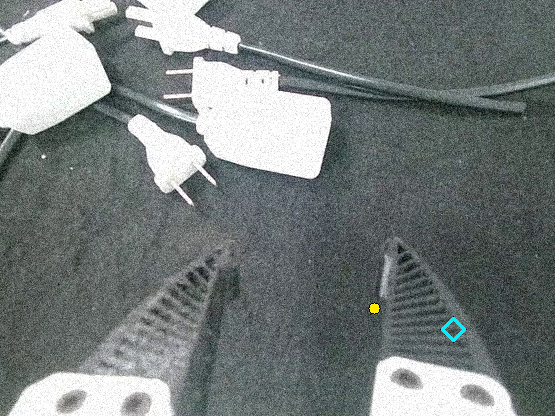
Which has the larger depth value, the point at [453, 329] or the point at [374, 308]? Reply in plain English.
The point at [374, 308] is further.

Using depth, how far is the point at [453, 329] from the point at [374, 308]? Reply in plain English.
~0.066 m

